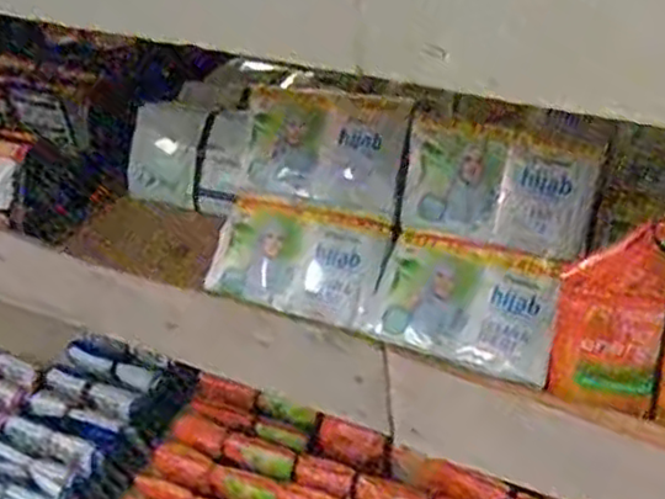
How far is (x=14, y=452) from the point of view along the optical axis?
638mm

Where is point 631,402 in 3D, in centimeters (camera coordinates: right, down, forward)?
(12.9, 6.6, 35.0)

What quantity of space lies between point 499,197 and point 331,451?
291 mm

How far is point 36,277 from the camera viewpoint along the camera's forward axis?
37.96 inches

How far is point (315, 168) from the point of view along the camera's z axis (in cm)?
41.4

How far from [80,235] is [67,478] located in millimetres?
207

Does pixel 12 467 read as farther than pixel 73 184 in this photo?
Yes

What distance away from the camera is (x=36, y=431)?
650 millimetres

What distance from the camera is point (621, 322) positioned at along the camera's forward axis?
32.9cm

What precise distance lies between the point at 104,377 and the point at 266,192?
330mm

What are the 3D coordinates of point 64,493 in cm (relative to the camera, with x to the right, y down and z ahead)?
(-19.2, 17.6, 61.1)

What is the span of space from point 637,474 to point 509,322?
0.295 ft

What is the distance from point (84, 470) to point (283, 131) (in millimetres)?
337

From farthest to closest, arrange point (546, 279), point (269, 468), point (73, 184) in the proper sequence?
point (269, 468) → point (73, 184) → point (546, 279)

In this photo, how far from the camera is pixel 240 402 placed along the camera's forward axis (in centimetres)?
64.2

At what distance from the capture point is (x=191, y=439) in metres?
0.63

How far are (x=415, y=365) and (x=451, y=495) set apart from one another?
0.746 feet

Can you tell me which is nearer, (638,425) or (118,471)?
(638,425)

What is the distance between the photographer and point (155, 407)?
651 millimetres

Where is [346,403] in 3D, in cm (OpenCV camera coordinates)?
(0.8, 8.1, 43.7)

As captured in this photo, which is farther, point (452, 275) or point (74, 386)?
point (74, 386)

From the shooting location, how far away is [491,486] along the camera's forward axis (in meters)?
0.57

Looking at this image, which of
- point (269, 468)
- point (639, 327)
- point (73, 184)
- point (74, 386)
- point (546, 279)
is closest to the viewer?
point (639, 327)
